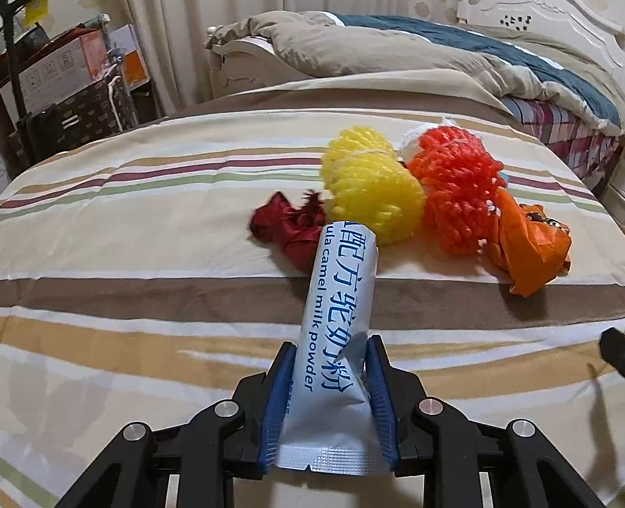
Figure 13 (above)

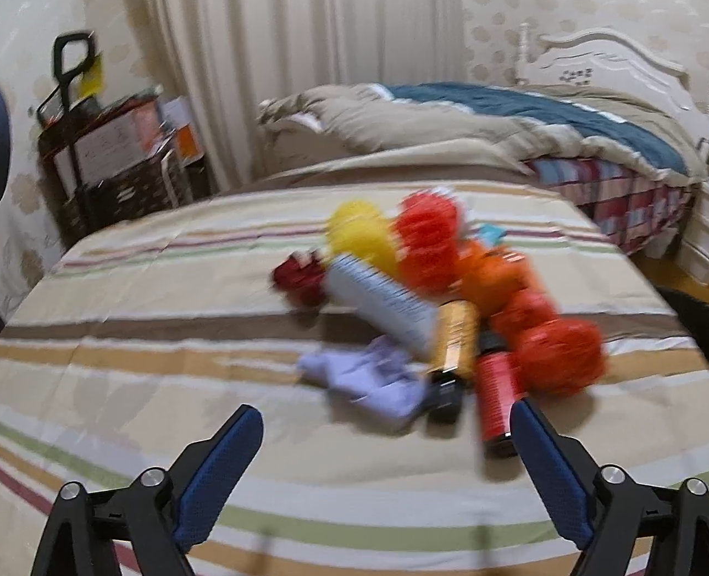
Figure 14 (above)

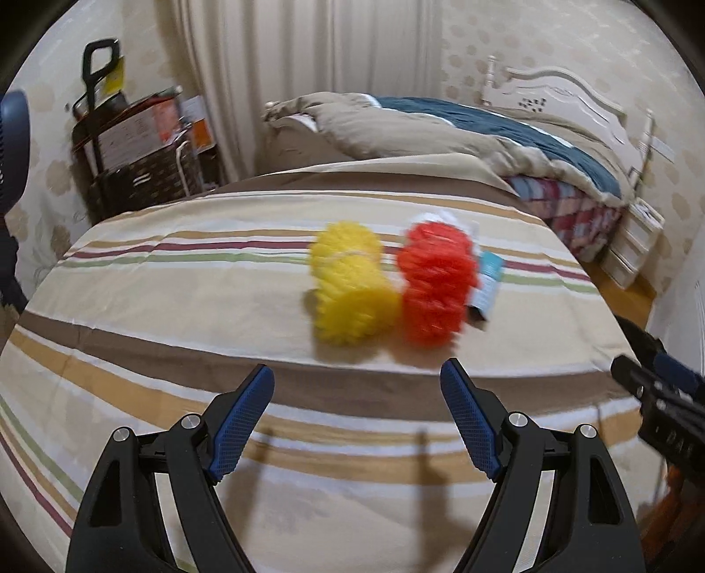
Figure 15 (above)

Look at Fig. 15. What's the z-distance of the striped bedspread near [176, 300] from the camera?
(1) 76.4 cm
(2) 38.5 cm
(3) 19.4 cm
(3)
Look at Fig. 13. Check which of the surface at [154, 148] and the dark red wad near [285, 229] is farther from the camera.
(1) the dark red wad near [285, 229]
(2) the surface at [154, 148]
(2)
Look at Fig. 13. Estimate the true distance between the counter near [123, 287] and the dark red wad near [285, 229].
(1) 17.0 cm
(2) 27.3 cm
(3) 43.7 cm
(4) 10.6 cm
(4)
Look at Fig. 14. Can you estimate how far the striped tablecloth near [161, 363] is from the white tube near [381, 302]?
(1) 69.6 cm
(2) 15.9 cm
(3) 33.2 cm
(2)
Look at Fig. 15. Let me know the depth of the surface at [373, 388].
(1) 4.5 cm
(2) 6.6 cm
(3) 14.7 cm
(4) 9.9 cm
(3)
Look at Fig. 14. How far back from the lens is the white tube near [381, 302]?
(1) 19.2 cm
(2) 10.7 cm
(1)
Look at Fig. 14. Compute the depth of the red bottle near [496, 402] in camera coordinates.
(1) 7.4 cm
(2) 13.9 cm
(2)
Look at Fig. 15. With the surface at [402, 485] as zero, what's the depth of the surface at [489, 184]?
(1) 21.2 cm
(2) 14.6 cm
(1)
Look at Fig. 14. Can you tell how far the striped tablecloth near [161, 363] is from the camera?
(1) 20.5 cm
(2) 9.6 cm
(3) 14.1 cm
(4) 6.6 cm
(1)
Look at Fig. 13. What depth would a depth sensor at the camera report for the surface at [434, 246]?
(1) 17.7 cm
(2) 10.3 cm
(1)
